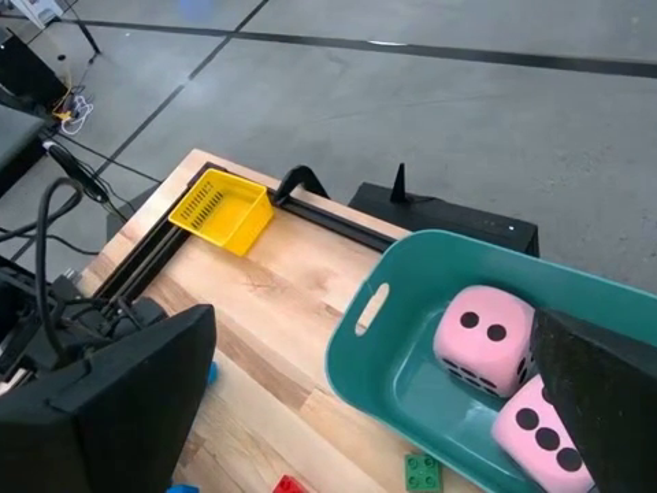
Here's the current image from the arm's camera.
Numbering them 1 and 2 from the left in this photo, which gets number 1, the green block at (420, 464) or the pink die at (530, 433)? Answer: the green block
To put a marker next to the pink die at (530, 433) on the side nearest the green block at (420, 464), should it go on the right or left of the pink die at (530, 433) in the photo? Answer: left
